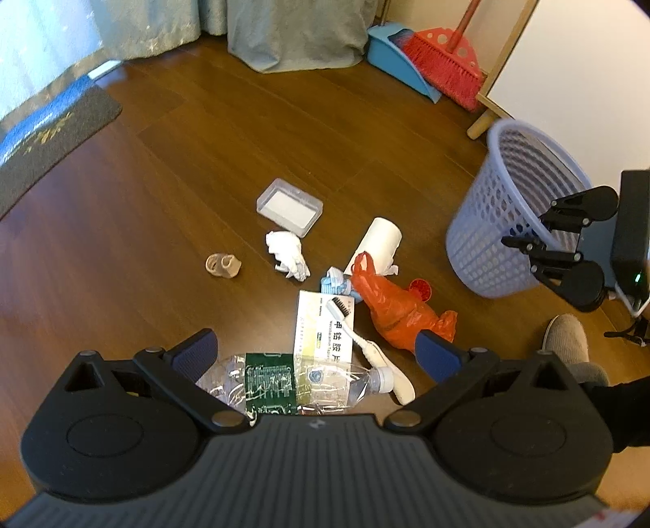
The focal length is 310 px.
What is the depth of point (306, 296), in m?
0.393
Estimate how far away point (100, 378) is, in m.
0.065
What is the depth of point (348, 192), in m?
0.485
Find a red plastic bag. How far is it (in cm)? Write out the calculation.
Pixel: (400, 316)
Opposite edges: (380, 334), (408, 292)
Apparent size = sqrt((408 - 380)**2 + (334 - 292)**2) = 50 px
True size ~ 6.3 cm
Distance from the camera = focal length * true size / apparent size = 310 * 6.3 / 50 = 39.1 cm
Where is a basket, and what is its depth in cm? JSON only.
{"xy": [527, 171], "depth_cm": 40.5}
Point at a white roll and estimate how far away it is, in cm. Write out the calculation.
Pixel: (382, 239)
Opposite edges: (360, 243), (392, 260)
Apparent size = sqrt((392 - 360)**2 + (260 - 243)**2) = 36 px
True size ~ 5.3 cm
Distance from the camera = focal length * true size / apparent size = 310 * 5.3 / 36 = 45.6 cm
